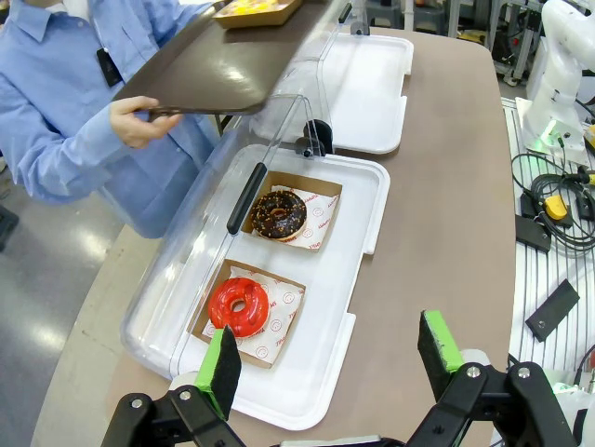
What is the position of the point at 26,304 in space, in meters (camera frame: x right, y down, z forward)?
(-1.682, 0.469, 1.563)

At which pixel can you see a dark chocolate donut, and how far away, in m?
[278, 214], 0.556 m

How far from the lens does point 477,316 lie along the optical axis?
45.3 cm

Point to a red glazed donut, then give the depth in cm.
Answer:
(239, 307), 48.5 cm

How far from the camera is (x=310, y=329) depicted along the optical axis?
472 mm

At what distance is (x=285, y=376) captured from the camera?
17.40 inches

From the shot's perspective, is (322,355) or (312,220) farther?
(312,220)

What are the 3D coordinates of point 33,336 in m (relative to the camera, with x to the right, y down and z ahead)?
(-1.541, 0.630, 1.450)

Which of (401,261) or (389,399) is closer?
(389,399)

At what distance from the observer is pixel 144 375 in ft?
1.53

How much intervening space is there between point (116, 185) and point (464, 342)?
0.66m

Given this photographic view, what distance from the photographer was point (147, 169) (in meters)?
0.60

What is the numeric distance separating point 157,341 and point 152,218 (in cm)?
28.6

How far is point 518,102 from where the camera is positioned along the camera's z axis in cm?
84.9

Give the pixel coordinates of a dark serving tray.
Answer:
(219, 70)

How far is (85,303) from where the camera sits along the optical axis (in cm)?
152.8

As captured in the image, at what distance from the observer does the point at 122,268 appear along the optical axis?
1.61 metres

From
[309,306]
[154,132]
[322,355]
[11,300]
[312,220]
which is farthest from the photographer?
[11,300]

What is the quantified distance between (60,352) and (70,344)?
8.6 centimetres

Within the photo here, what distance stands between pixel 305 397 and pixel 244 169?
41.8 cm
